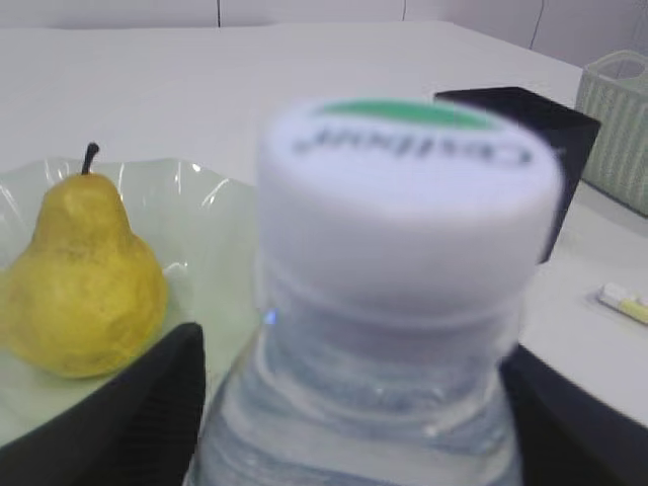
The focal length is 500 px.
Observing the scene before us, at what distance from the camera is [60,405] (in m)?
0.222

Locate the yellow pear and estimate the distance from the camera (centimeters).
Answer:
(86, 285), 21.3 centimeters

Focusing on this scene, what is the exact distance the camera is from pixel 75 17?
0.805 m

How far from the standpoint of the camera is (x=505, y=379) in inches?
3.70

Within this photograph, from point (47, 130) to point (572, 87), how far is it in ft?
2.325

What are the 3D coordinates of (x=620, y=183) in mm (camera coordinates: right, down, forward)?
(263, -39, 447)

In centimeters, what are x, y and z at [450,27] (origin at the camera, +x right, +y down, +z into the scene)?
(27.1, -42.9, 108.0)

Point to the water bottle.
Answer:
(405, 203)

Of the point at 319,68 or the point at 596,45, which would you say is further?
the point at 596,45

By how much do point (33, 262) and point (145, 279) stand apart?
0.149 feet

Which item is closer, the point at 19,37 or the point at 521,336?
the point at 521,336

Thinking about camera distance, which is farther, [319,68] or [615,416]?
[319,68]

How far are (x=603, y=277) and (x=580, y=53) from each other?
128.3 cm

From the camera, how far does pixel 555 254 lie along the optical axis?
0.369 metres

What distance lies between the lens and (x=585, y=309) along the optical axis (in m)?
0.315

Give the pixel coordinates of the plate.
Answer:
(218, 233)

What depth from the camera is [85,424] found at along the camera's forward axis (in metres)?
0.076

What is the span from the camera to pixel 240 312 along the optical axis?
0.270m

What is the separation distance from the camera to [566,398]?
0.277 feet

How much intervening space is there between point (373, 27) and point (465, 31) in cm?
20.3
